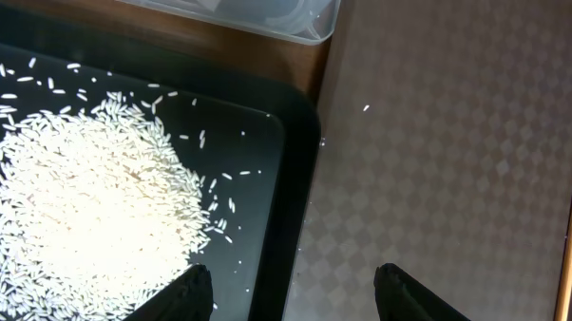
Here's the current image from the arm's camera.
**Is the gripper going to be short of the black tray seen at 247,103 even after moving 28cm in the direction it points?**
no

**What lateral and vertical jog brings the TCP onto the line toward the black tray seen at 247,103? No need to be exact.**
3cm left, 2cm up

